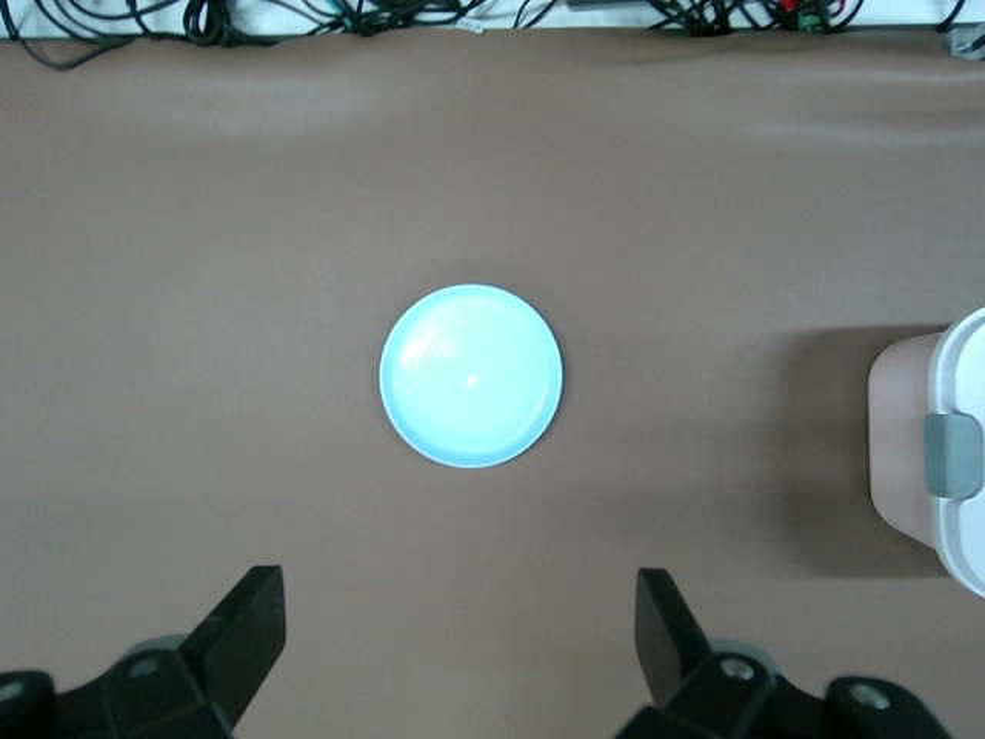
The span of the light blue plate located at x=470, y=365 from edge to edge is 19 centimetres.
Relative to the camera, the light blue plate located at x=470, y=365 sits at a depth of 62 centimetres.
